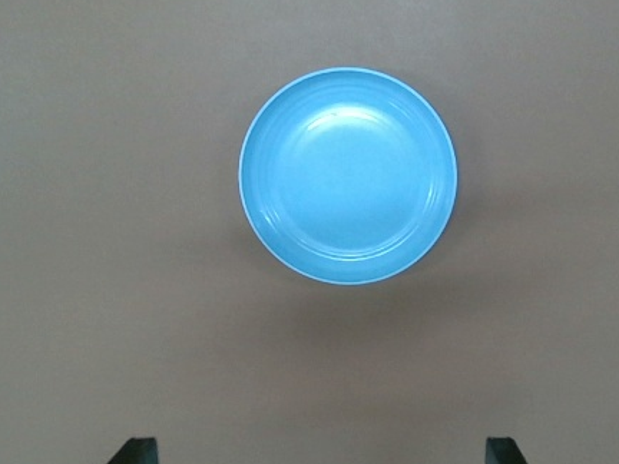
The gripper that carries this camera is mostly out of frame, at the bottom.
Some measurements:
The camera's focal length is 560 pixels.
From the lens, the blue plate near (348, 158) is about 51.4 centimetres away.
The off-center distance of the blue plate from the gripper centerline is 0.1 centimetres right.
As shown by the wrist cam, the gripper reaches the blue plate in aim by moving up.
